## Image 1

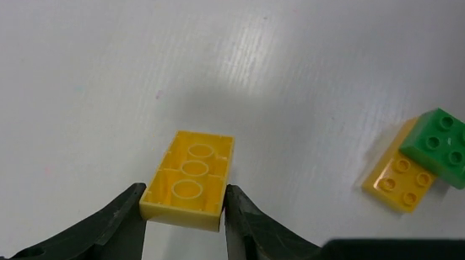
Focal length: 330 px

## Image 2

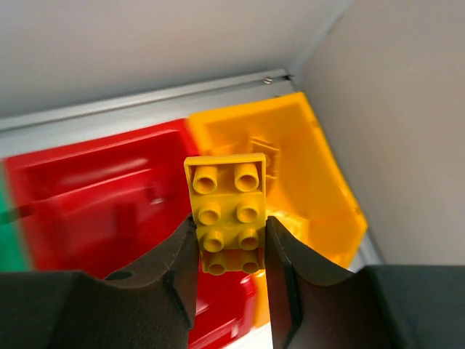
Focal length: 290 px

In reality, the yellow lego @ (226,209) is 3.1 centimetres wide.
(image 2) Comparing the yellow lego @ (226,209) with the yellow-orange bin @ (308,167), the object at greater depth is the yellow-orange bin.
